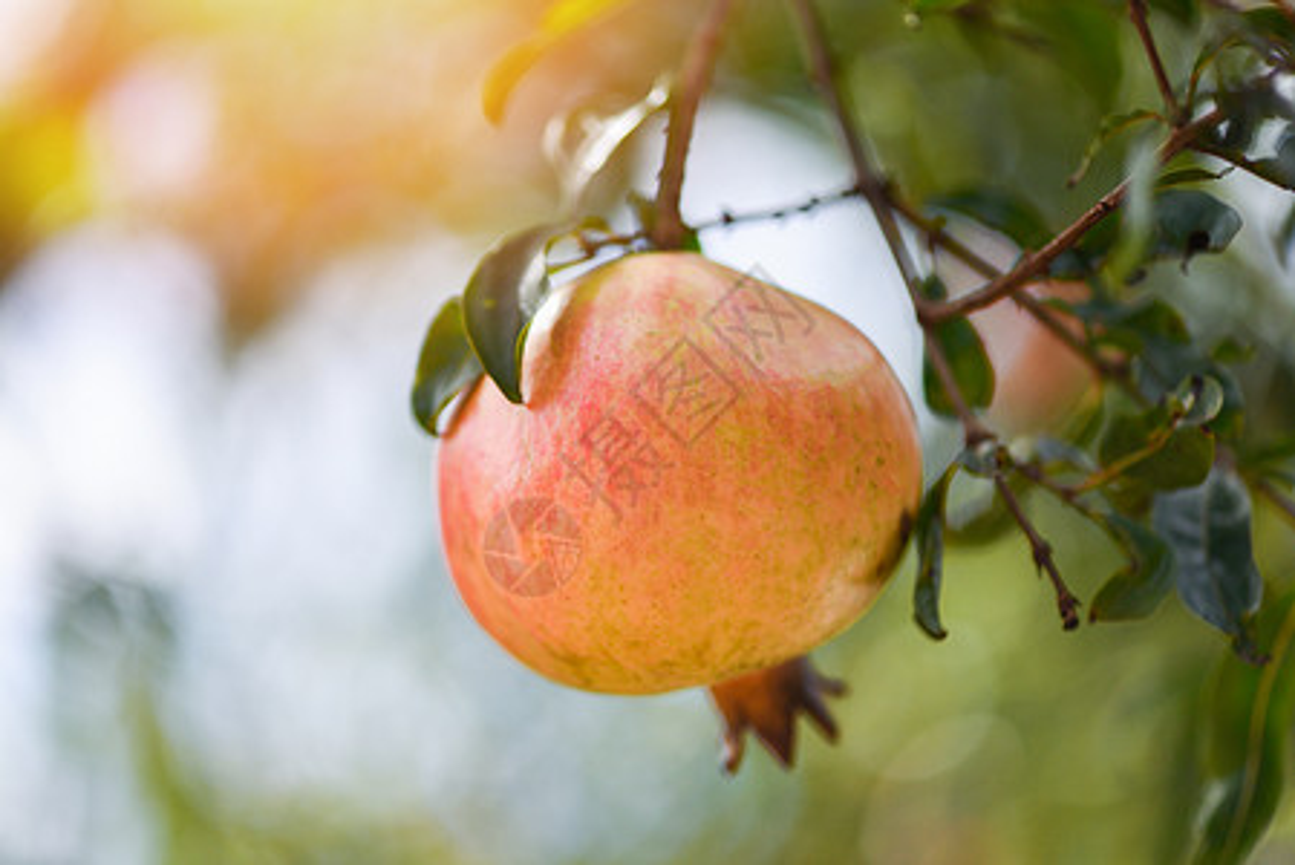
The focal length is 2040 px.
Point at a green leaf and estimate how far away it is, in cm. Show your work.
Location: (1212, 552)
Opposite edges: (1198, 488), (1244, 655)
Size in pixels = √((1244 - 1198)² + (655 - 488)²) = 173 px
Actual size ≈ 3.2 cm
Depth = focal length · actual size / size in pixels = 2040 · 3.2 / 173 = 37.7 cm
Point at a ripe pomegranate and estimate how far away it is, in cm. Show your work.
Location: (676, 480)
Opposite edges: (451, 566), (907, 399)
Size in pixels = √((907 - 451)² + (566 - 399)²) = 486 px
Actual size ≈ 8.4 cm
Depth = focal length · actual size / size in pixels = 2040 · 8.4 / 486 = 35.3 cm
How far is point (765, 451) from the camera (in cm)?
34.8
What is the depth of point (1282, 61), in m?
0.33
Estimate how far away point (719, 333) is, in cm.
35.4
